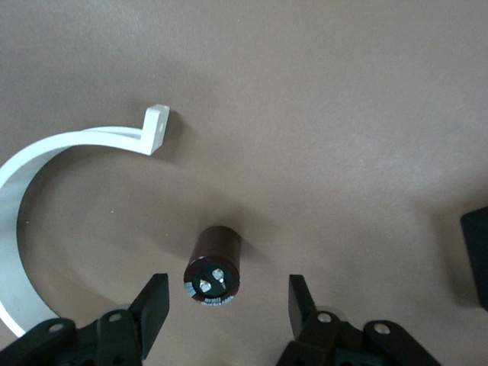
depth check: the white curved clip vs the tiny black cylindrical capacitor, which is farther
white curved clip
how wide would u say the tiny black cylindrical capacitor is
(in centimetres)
2.4
